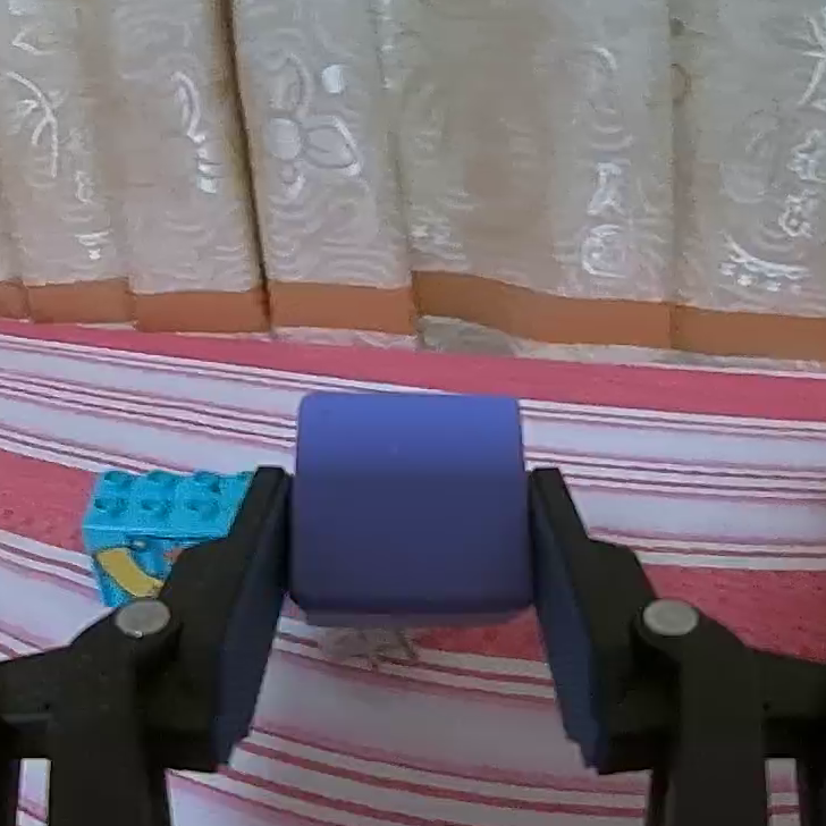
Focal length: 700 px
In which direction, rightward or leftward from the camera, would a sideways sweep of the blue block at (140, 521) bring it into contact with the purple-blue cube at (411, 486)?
rightward

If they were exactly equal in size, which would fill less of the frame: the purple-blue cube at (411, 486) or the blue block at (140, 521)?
the blue block

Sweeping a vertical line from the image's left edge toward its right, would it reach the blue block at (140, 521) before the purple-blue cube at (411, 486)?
yes

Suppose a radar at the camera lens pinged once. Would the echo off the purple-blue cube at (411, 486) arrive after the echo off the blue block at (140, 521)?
no

